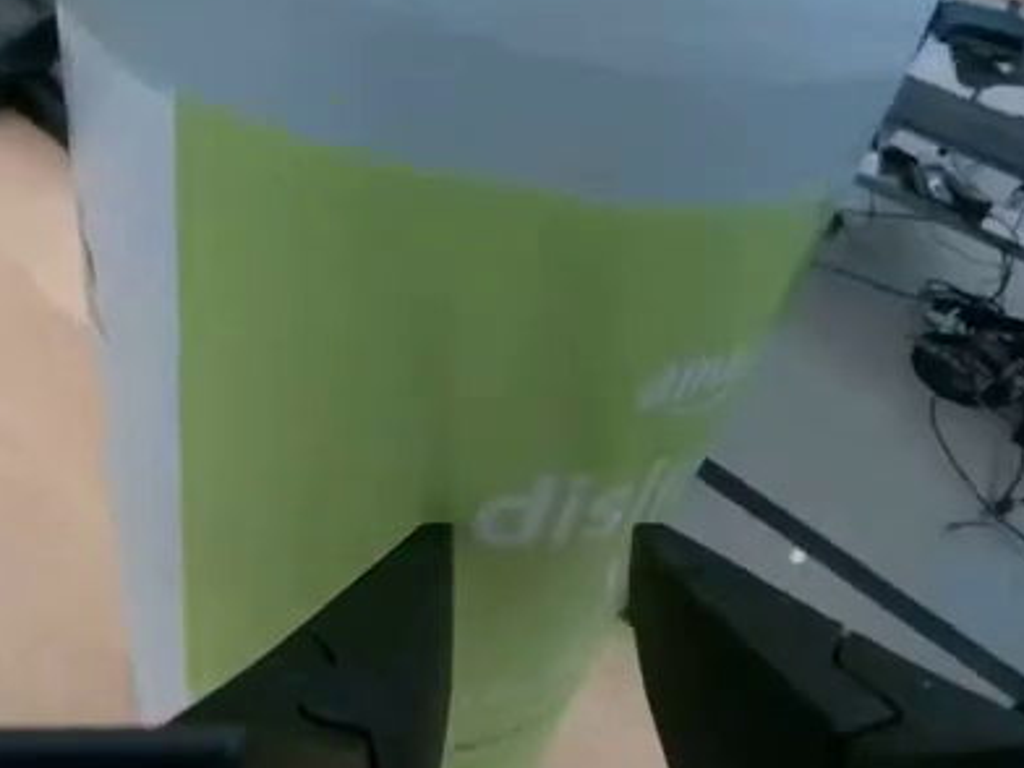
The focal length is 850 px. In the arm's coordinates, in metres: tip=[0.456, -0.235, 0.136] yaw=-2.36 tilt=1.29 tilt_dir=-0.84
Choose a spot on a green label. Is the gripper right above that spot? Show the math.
Green label: pixel (534, 434)
Spot straight below the gripper: (540, 554)
Gap right in the image ≈ -0.004 m
Gap up in the image ≈ 0.001 m
Image right, in the arm's axes = (cos(yaw), sin(yaw)) = (cos(-2.36), sin(-2.36)) = (-0.710, -0.704)
Image up, in the arm's axes = (-sin(yaw), cos(yaw)) = (0.704, -0.710)
Move = gap right · image right + gap up · image up = -0.004 · (-0.710, -0.704) + 0.001 · (0.704, -0.710) = (0.004, 0.002) m
Target = tip + move = (0.456, -0.235) + (0.004, 0.002) = (0.460, -0.233) m
Length of the move = √(0.004² + 0.002²) = 0.004 m
Lined up (within 0.02 m)? 0.004 < 0.02, so yes
